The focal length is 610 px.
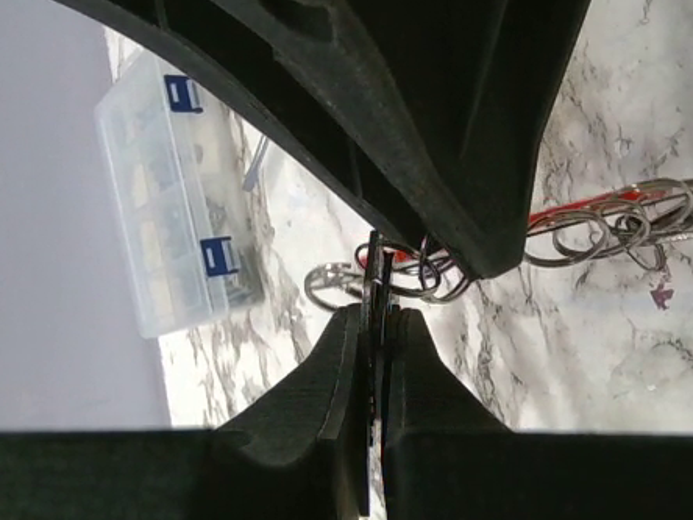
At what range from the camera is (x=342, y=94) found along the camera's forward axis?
0.09 m

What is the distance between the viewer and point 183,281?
0.46 meters

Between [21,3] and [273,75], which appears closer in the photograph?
[273,75]

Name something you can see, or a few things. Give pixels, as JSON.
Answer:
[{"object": "keyring", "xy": [431, 275]}]

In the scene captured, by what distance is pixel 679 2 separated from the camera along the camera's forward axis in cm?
21.2

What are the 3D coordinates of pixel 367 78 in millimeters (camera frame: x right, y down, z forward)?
(3, -24, 81)

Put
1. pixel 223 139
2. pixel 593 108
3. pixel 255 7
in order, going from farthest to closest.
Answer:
pixel 223 139 → pixel 593 108 → pixel 255 7

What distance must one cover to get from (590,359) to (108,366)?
0.48 metres

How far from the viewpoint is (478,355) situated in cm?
31.2

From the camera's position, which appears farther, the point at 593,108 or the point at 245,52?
the point at 593,108

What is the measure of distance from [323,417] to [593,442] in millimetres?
54

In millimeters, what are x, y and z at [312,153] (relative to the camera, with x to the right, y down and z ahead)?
(-6, -19, 113)

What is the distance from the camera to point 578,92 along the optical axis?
0.817 ft

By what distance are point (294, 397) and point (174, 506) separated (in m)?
0.06

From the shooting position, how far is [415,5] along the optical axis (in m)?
0.09

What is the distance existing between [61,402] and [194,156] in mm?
278

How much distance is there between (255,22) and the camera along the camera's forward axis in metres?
0.07

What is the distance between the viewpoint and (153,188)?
18.82 inches
